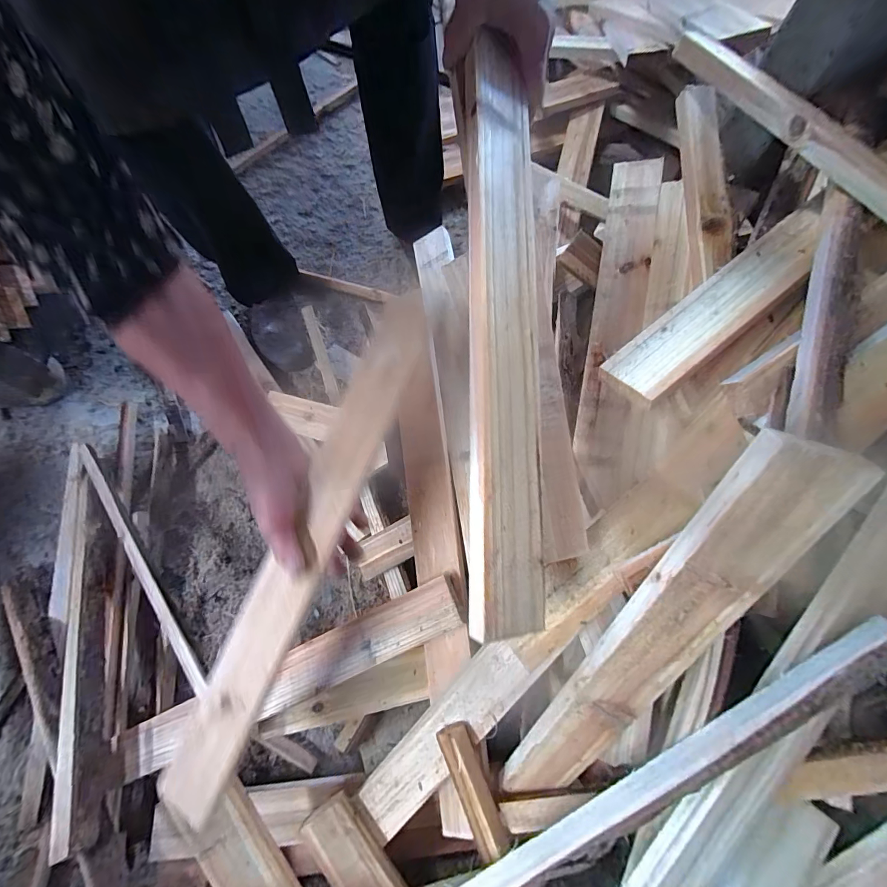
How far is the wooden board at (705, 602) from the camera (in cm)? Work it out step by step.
Edges: (843, 450), (504, 789)
Real span ~ 33.6 cm
Span in pixels = sqrt((843 - 504)**2 + (789 - 450)**2) = 479 px
Focal length ~ 390 px
Distance = focal length * real span / span in pixels = 390 * 33.6 / 479 = 27.4 cm
